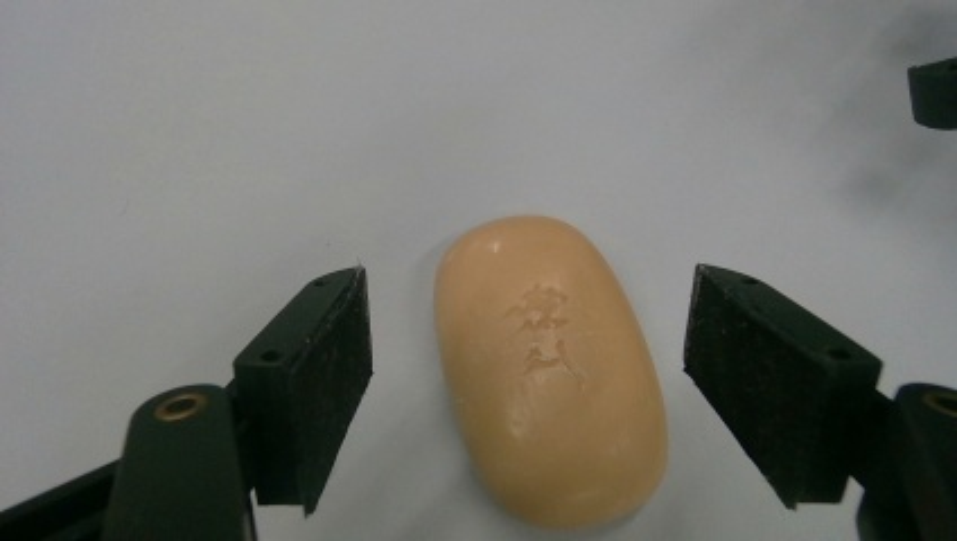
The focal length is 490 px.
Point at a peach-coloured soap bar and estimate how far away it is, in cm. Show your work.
Pixel: (547, 359)
Edges: (454, 399), (644, 342)
Apparent span = sqrt((644 - 454)**2 + (399 - 342)**2) = 198 px
Physical span ~ 5.6 cm
Distance = focal length * physical span / apparent span = 490 * 5.6 / 198 = 13.9 cm
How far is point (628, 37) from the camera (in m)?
0.225
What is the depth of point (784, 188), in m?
0.185
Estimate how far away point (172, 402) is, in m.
0.066
